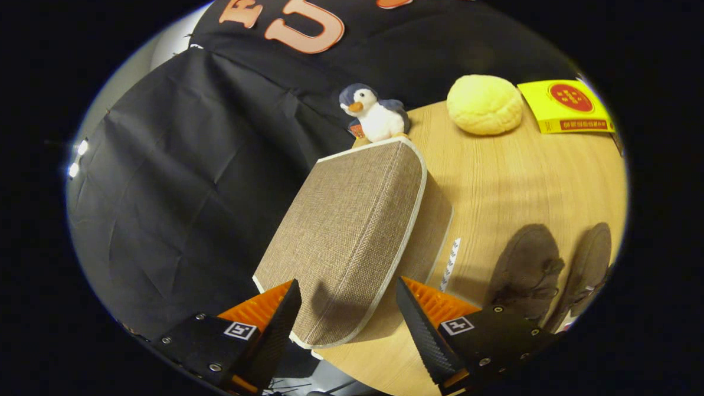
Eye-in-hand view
the yellow round cushion at pixel <485, 104> distance to camera (millimeters): 229
depth of the plush penguin at pixel <374, 113> (millimeters): 436
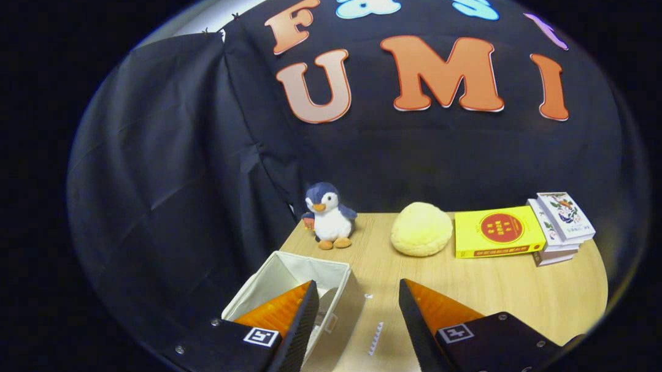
the plush penguin at pixel <330, 216> distance to camera (millimeters): 590
depth of the storage box at pixel <294, 280> (millimeters): 450
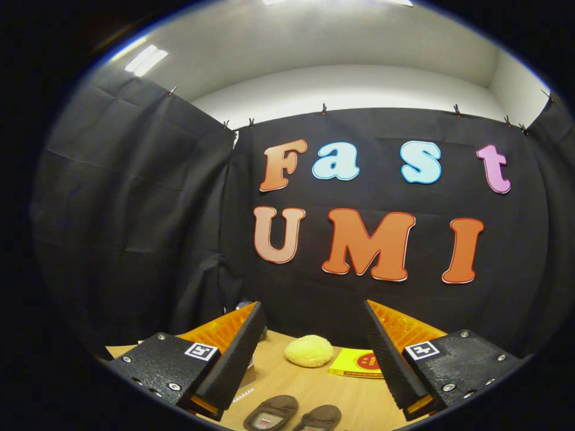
pixel <228, 130> distance to camera (millimeters): 1345
depth of pixel <344, 324> (millimeters): 705
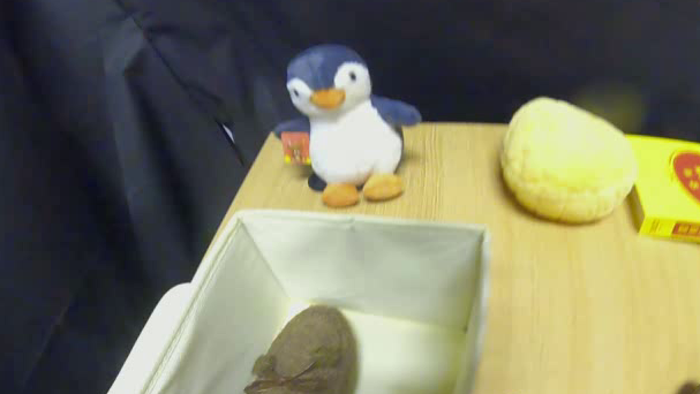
the plush penguin at pixel <350, 131> distance to camera (millimeters): 456
depth of the yellow round cushion at pixel <564, 161> (millimeters): 353
